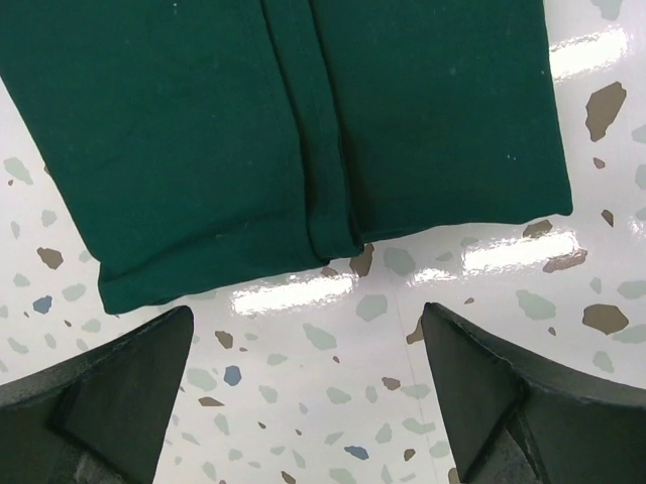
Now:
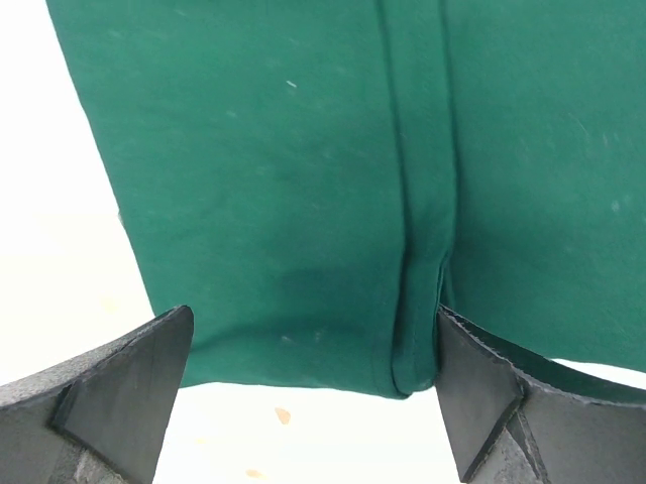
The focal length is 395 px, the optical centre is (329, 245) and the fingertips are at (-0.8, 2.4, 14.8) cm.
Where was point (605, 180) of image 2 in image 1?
[440, 49]
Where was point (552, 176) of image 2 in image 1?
[398, 52]
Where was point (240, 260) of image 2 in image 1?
[160, 179]
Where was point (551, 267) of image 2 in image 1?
[414, 137]
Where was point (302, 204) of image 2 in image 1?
[202, 115]
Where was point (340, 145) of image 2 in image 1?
[225, 54]
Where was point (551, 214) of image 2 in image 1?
[403, 87]
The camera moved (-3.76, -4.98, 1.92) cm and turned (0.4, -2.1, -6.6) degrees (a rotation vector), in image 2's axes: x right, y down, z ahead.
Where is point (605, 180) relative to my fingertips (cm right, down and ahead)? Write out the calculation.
Match in image 1: (440, 49)
Lens distortion: small
Corrected for the turn = (440, 49) rotated by (-0.4, 2.1, 6.6) degrees = (477, 65)
Shift in x = 477 - 605 = -128 px
Pixels from centre = 477 - 329 = 148 px
Depth = (focal length * move right - pixels from centre * move ahead) / shift = (395 * (-3.76) - 148 * 1.92) / (-128) = (-1485.2 - 284.16) / (-128) = -1769.36 / (-128) = 13.8 cm
Right of the camera ~ 9.8 cm
Down from the camera ~ -2.3 cm
From the fingertips = (right, down, depth) - fingertips = (9.8, -2.3, 13.8) - (-0.8, 2.4, 14.8) = (10.6, -4.7, -1.0) cm
If I closed now, would that point be between the fingertips? no
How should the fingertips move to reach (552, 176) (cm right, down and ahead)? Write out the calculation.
Match in image 1: (398, 52)
Lens distortion: small
Corrected for the turn = (398, 52) rotated by (-0.4, 2.1, 6.6) degrees = (434, 64)
Shift in x = 434 - 552 = -118 px
Pixels from centre = 434 - 329 = 105 px
Depth = (focal length * move right - pixels from centre * move ahead) / shift = (395 * (-3.76) - 105 * 1.92) / (-118) = (-1485.2 - 201.6) / (-118) = -1686.8 / (-118) = 14.3 cm
Right of the camera = (x - centre x) * depth / focal length = (552 - 329) * 14.3 / 395 = 8.1 cm
Down from the camera = (y - centre y) * depth / focal length = (176 - 245) * 14.3 / 395 = -2.5 cm
From the fingertips = (right, down, depth) - fingertips = (8.1, -2.5, 14.3) - (-0.8, 2.4, 14.8) = (8.9, -4.9, -0.5) cm
If I closed now, would that point be between the fingertips? no
